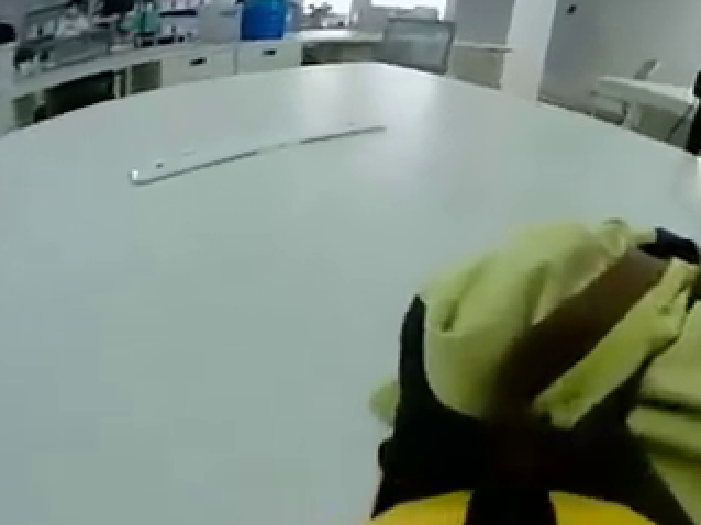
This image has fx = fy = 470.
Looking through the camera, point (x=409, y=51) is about 2.650m away.
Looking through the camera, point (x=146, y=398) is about 0.181m away.
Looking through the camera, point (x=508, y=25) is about 3.852m away.
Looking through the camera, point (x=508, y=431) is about 0.119m away.
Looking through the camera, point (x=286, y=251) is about 0.284m away.
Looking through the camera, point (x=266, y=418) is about 0.172m away.
